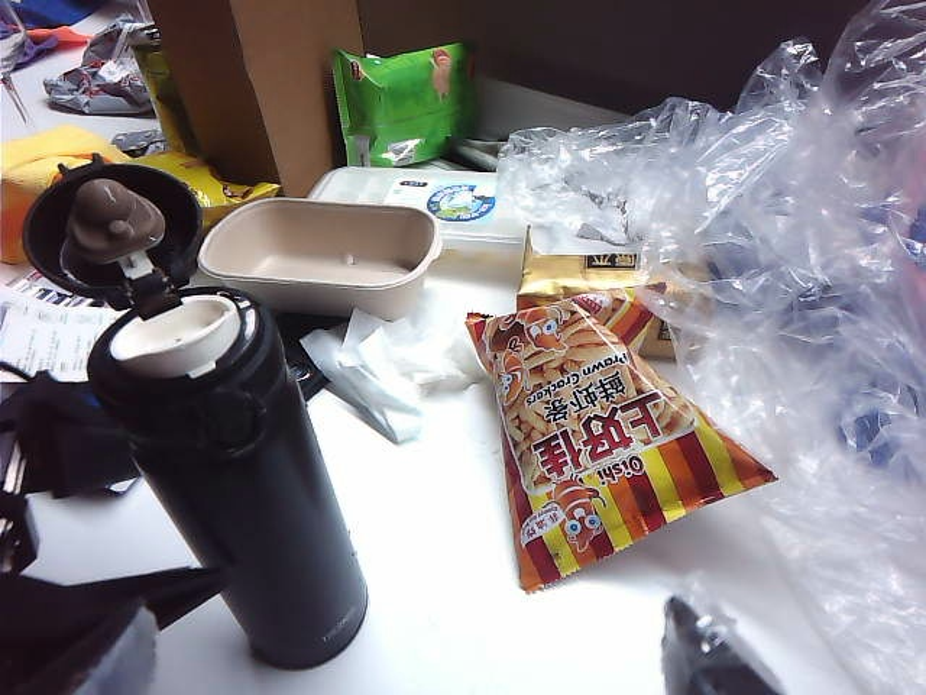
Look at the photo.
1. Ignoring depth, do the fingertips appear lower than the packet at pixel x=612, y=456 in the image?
Yes
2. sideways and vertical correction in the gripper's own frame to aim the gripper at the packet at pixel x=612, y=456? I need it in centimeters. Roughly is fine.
Right 8 cm; down 16 cm
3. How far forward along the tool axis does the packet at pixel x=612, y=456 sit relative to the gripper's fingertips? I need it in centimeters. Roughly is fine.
About 22 cm
